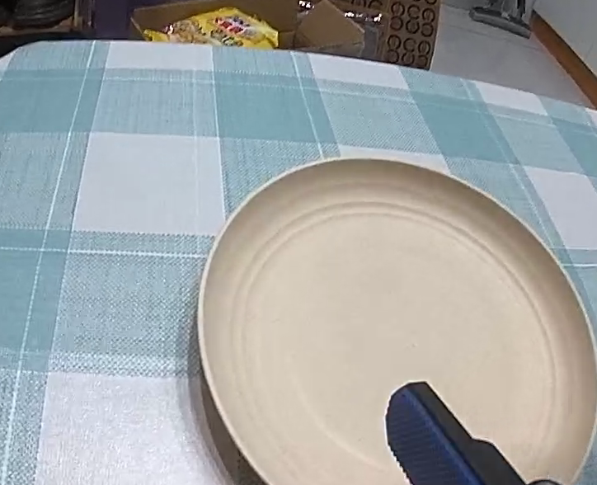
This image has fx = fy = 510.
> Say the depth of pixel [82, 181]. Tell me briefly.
Looking through the camera, pixel [82, 181] is about 24.8 centimeters away.
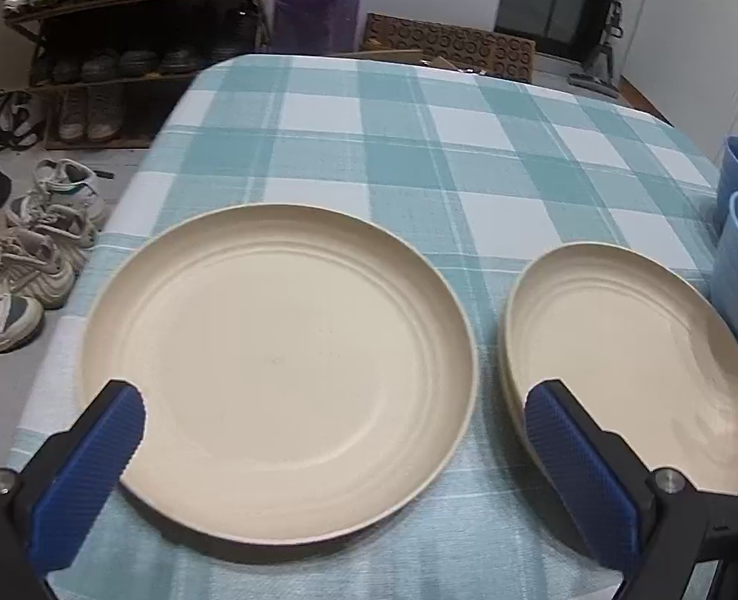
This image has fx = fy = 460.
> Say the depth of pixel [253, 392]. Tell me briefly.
Looking through the camera, pixel [253, 392] is about 22.0 centimeters away.
